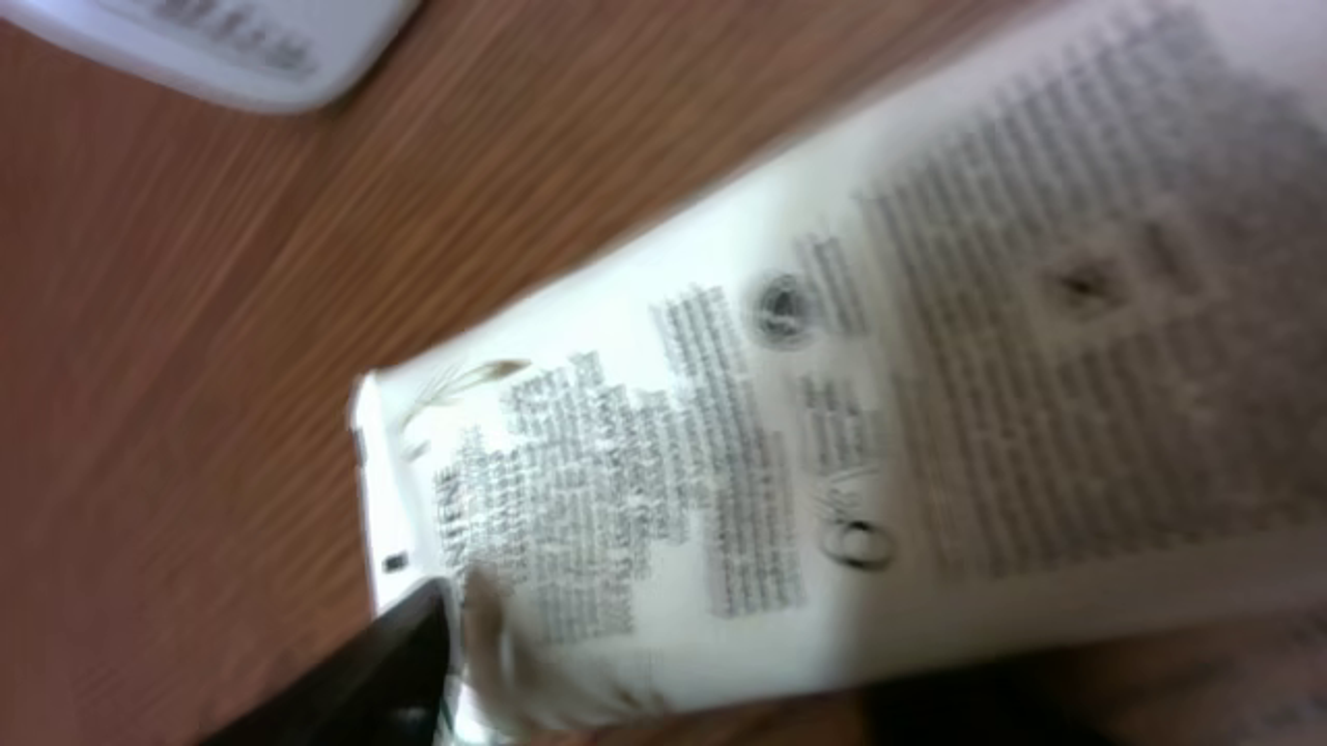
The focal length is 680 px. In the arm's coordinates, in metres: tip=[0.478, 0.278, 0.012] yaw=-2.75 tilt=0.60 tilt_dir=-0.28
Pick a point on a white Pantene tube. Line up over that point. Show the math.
White Pantene tube: at (896, 432)
Spot straight below the gripper: (655, 616)
Offset right in the image: about 0.032 m
Offset up in the image: about 0.029 m
Image right, in the arm's axes = (cos(yaw), sin(yaw)) = (cos(-2.75), sin(-2.75)) = (-0.924, -0.382)
Image up, in the arm's axes = (-sin(yaw), cos(yaw)) = (0.382, -0.924)
Move = offset right * image right + offset up * image up = 0.032 * (-0.924, -0.382) + 0.029 * (0.382, -0.924) = (-0.018, -0.039) m
Target = tip + move = (0.478, 0.278) + (-0.018, -0.039) = (0.460, 0.239) m
Length of the move = sqrt((-0.018)^2 + (-0.039)^2) = 0.043 m
Lined up before moving (within 0.02 m)? 0.043 >= 0.02, so no
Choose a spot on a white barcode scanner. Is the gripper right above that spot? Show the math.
White barcode scanner: at (264, 54)
Spot straight below the gripper: (655, 616)
Offset right in the image: about -0.093 m
Offset up in the image: about 0.096 m
Image right, in the arm's axes = (cos(yaw), sin(yaw)) = (cos(-2.75), sin(-2.75)) = (-0.924, -0.382)
Image up, in the arm's axes = (-sin(yaw), cos(yaw)) = (0.382, -0.924)
Move = offset right * image right + offset up * image up = -0.093 * (-0.924, -0.382) + 0.096 * (0.382, -0.924) = (0.123, -0.053) m
Target = tip + move = (0.478, 0.278) + (0.123, -0.053) = (0.601, 0.225) m
Length of the move = sqrt(0.123^2 + (-0.053)^2) = 0.134 m
Lined up (within 0.02 m)? 0.134 >= 0.02, so no
